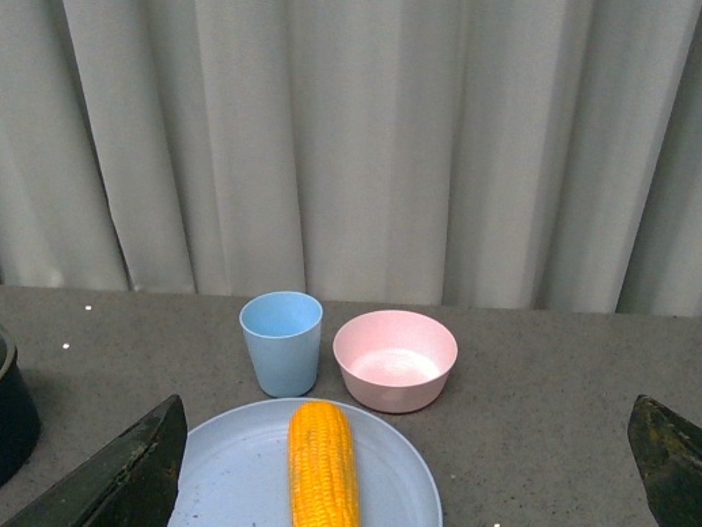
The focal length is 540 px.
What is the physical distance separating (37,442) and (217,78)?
386mm

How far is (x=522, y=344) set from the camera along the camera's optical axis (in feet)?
1.983

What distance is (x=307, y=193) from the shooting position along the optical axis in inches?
24.90

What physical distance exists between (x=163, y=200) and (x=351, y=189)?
219 mm

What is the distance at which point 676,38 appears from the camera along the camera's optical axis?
0.514m

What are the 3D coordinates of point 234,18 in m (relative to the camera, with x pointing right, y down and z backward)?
(-0.111, -0.234, -0.524)

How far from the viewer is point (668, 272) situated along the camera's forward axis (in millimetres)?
647

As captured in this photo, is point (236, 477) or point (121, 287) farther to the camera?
point (121, 287)

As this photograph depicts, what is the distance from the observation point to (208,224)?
0.663 meters

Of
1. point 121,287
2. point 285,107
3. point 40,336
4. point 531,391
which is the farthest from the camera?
point 121,287

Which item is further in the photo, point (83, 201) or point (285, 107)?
point (83, 201)

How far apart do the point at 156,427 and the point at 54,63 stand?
1.979ft

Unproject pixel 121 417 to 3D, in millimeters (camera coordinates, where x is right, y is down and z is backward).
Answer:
(-218, 147, -506)

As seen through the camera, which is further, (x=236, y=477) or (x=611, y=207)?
(x=611, y=207)

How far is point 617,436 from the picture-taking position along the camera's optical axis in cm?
47.9

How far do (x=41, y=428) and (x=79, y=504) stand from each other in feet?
1.675

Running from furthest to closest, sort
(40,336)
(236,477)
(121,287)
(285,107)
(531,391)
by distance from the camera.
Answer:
(121,287) > (40,336) > (285,107) > (531,391) > (236,477)

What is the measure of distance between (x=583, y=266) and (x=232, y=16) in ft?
1.590

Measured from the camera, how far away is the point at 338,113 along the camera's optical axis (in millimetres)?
575

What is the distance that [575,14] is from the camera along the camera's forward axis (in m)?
0.522

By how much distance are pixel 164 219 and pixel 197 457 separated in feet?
1.020

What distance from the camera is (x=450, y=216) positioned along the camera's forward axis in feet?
2.143

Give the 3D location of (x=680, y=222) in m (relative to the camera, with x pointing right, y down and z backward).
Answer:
(0.378, -0.047, -0.616)
